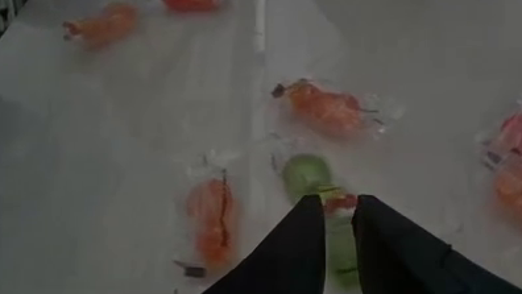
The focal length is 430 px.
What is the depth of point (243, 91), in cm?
27.7
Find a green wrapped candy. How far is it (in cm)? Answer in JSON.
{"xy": [310, 179], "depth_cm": 21.9}
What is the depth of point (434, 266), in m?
0.067
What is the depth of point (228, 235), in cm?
20.0
